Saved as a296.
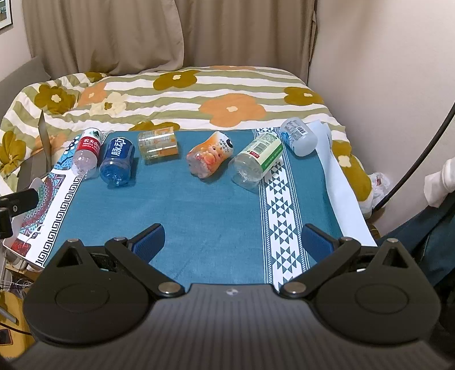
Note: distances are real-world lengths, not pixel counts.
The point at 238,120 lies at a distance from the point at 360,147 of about sixty-one centimetres.
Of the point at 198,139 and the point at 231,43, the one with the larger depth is the point at 231,43.
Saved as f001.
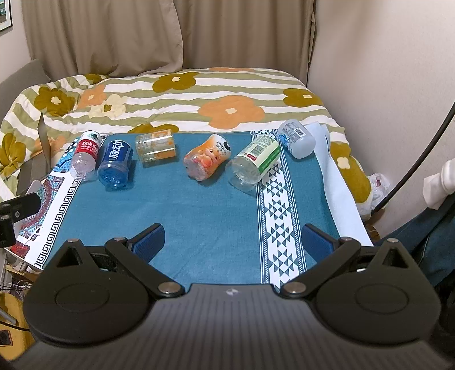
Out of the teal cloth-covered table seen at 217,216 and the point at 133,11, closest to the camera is the teal cloth-covered table seen at 217,216.
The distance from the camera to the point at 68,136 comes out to eighty-four centimetres.
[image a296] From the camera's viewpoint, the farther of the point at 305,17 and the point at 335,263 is the point at 305,17.
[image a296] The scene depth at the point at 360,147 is eighty-eight centimetres.
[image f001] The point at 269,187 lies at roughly forty centimetres from the camera.
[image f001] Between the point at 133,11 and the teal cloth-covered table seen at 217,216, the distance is one hundred forty-four centimetres.
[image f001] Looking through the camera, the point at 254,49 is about one hundred twenty-eight centimetres away.
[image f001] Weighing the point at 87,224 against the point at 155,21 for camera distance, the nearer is the point at 87,224.
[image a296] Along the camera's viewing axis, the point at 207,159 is thirty-seven centimetres out.
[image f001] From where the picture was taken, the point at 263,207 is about thirty-seven centimetres away.
